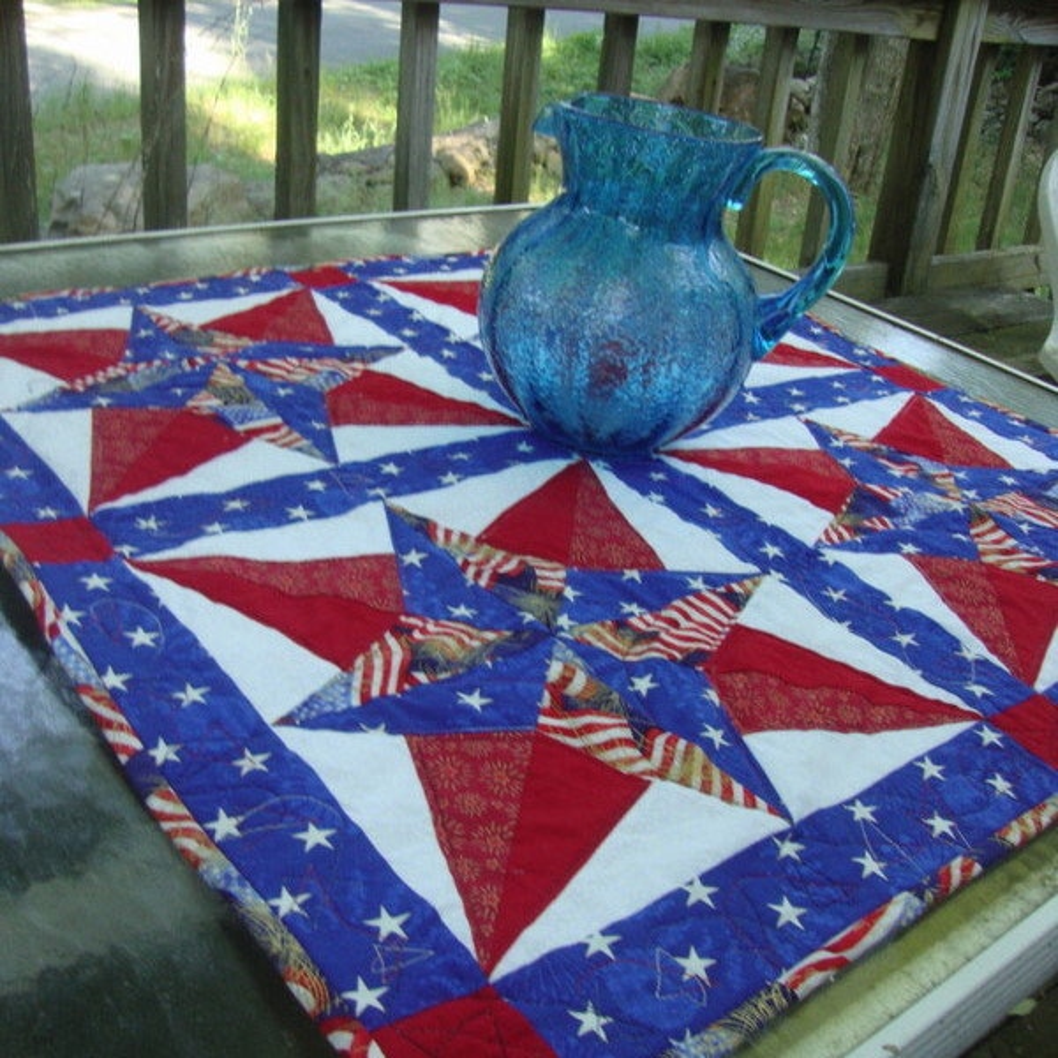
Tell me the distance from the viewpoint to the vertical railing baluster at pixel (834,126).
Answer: 3.40 meters
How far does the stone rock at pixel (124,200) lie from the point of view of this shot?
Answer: 4.48 meters
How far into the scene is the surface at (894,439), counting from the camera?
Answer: 1.97 meters
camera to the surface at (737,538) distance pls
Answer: 1.75 meters
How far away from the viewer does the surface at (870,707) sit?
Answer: 1.58 meters
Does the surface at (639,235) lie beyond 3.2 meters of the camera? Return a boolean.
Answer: false
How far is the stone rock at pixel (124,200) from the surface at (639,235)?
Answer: 3.00 meters
